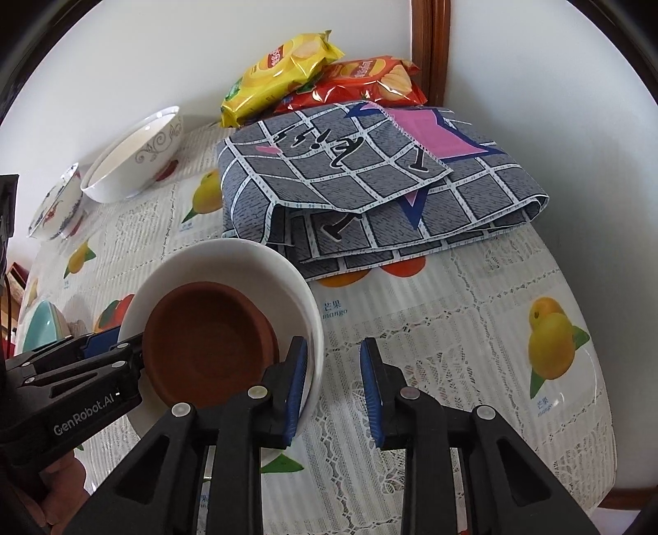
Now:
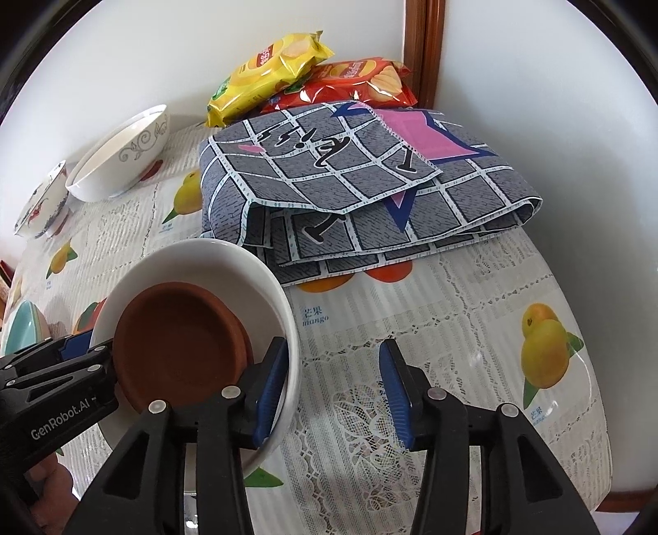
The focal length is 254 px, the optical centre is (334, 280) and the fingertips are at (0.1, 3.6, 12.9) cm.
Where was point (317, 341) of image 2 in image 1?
[337, 333]
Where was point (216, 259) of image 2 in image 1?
[243, 258]
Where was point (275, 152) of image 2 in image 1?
[292, 153]
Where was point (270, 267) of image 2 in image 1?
[294, 264]
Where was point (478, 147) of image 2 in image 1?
[487, 146]
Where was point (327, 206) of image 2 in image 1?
[345, 206]
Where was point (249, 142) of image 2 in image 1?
[265, 143]
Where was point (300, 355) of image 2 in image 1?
[321, 346]
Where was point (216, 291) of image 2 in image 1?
[243, 290]
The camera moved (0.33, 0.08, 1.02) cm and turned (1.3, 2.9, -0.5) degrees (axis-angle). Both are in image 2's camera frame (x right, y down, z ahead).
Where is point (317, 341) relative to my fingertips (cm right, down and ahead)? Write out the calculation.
In image 1: (337, 333)
Lens distortion: small
Without the rotation = (337, 333) rotated by (-1.3, -2.9, 0.5) degrees = (324, 339)
Shift in x = 324 - 317 = 7 px, too small to triangulate
Depth by eye ~ 14.9 cm
Right of the camera = (x - centre x) * depth / focal length = (317 - 334) * 14.9 / 254 = -1.0 cm
Down from the camera = (y - centre y) * depth / focal length = (341 - 280) * 14.9 / 254 = 3.6 cm
Offset = (right, down, depth) - fingertips = (-1.0, 3.6, 14.9) - (0.1, 3.6, 12.9) = (-1.1, 0.0, 2.0) cm
Between the fingers? no
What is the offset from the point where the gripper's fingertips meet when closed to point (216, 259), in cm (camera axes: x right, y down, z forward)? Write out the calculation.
In image 1: (243, 258)
Lens distortion: too large to triangulate
Depth by eye ~ 11.7 cm
Right of the camera ~ -5.9 cm
Down from the camera ~ -1.1 cm
Offset = (right, down, depth) - fingertips = (-5.9, -1.1, 11.7) - (0.1, 3.6, 12.9) = (-6.0, -4.7, -1.2) cm
Between the fingers? no
